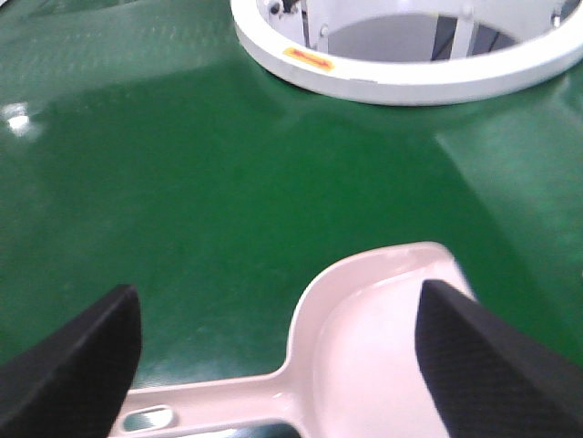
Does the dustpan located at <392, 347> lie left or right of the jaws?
right

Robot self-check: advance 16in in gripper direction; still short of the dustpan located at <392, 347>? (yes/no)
no

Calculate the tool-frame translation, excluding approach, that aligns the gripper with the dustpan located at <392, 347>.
right: 3.8in; down: 6.9in

